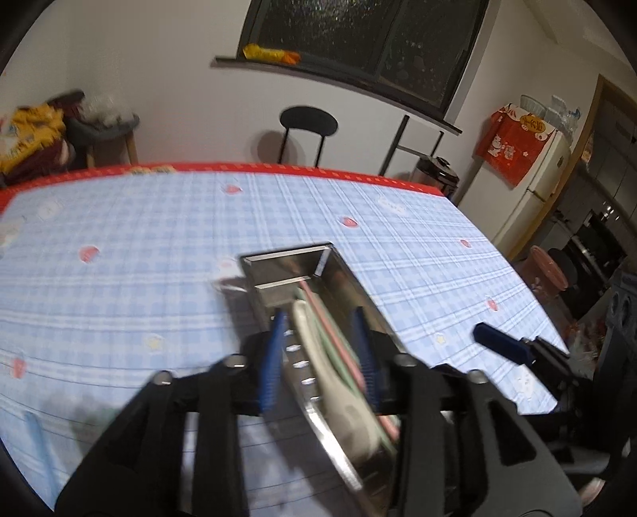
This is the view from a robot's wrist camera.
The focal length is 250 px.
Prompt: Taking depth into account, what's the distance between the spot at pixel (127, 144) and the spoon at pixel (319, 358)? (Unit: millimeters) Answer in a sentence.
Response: The estimated distance from the spoon at pixel (319, 358) to the spot at pixel (127, 144) is 1095 mm.

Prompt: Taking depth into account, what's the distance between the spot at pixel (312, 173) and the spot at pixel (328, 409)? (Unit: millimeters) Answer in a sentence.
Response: The estimated distance from the spot at pixel (328, 409) to the spot at pixel (312, 173) is 409 mm.

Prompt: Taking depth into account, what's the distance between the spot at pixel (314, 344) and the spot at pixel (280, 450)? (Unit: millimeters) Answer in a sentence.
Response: The estimated distance from the spot at pixel (280, 450) to the spot at pixel (314, 344) is 95 mm.

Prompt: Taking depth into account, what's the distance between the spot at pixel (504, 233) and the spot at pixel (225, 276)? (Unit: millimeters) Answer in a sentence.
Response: The estimated distance from the spot at pixel (225, 276) to the spot at pixel (504, 233) is 1815 mm.

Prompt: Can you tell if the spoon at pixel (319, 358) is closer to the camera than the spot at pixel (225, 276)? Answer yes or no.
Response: yes

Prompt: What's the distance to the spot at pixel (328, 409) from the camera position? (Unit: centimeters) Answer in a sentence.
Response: The depth of the spot at pixel (328, 409) is 15.8 cm.

